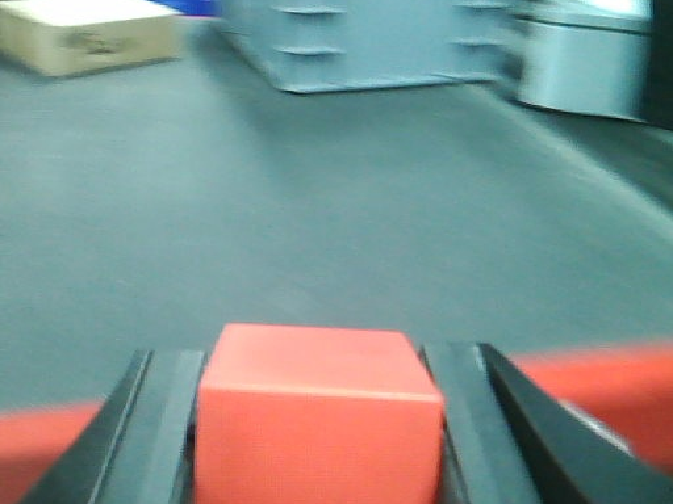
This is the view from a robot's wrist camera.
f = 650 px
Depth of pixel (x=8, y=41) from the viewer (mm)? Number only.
1124

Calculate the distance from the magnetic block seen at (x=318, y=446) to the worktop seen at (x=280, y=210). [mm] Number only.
636

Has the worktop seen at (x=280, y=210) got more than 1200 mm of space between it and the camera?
No.

